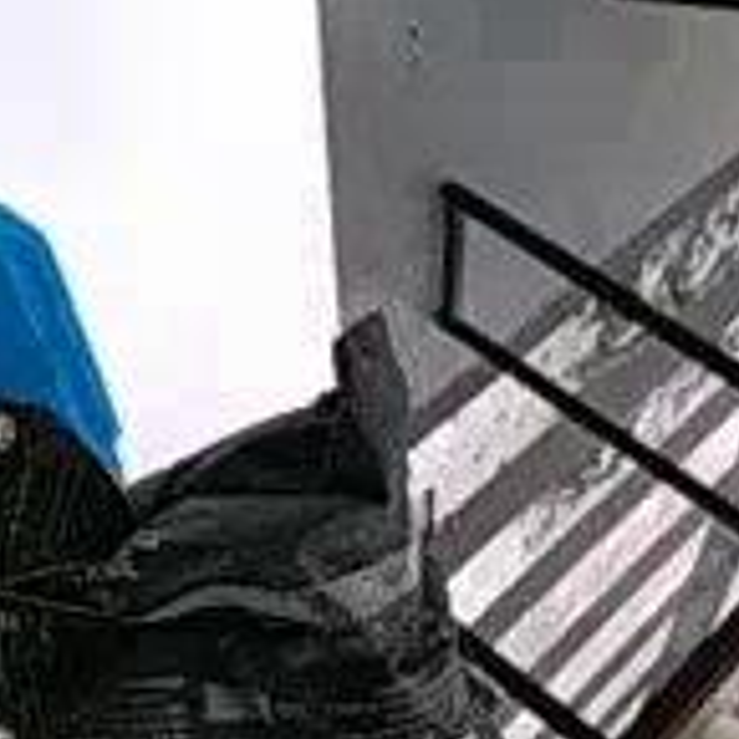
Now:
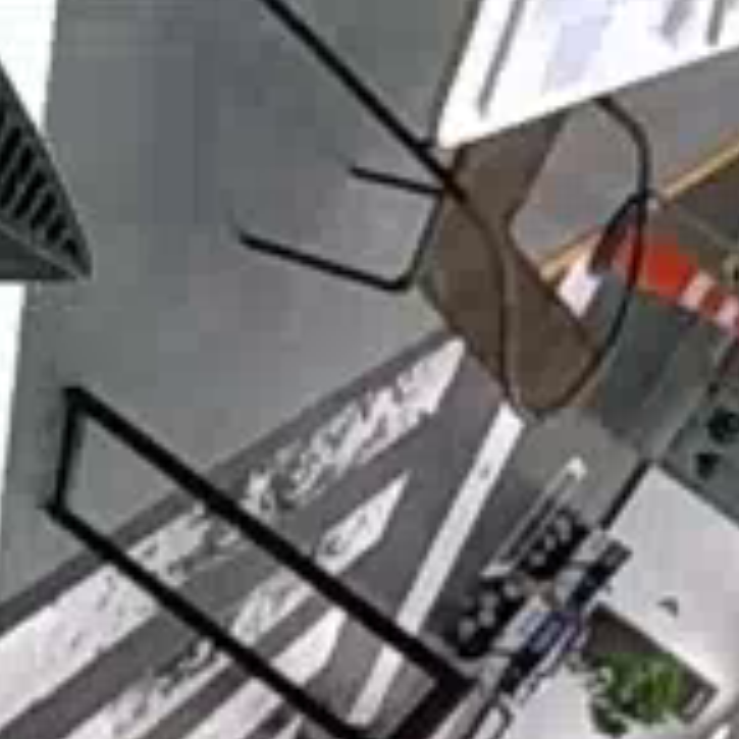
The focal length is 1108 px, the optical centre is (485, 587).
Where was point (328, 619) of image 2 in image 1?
[736, 416]
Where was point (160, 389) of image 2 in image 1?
[538, 179]
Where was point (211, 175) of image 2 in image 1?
out of view
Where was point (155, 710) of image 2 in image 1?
[562, 521]
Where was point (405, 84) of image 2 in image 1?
out of view
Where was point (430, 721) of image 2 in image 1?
out of view
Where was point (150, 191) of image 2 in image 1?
out of view
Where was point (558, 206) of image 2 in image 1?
out of view
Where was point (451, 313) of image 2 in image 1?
out of view
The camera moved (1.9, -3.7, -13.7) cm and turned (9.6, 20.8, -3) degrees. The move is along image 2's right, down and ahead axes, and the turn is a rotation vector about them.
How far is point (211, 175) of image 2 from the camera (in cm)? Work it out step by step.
Match in image 1: out of view, so can't triangulate
Estimated depth ≈ 203.0 cm
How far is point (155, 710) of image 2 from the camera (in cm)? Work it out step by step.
Match in image 1: (562, 521)
Lens distortion: small
Without the rotation = (562, 521) rotated by (-9.6, -20.8, 3) degrees = (147, 704)
Parallax in x = 147 - 155 = -8 px, too small to triangulate
Estimated depth ≈ 361.6 cm
